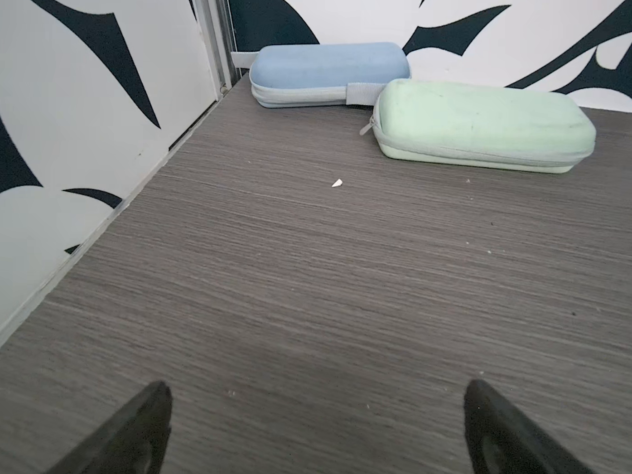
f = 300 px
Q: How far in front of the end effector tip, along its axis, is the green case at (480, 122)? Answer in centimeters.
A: About 20.3 centimeters.
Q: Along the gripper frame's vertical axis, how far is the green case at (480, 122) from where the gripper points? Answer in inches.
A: 2.0 inches up.
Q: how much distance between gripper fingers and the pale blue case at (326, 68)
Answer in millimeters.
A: About 324 millimeters.
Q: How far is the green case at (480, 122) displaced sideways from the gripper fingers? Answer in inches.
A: 5.8 inches to the right.
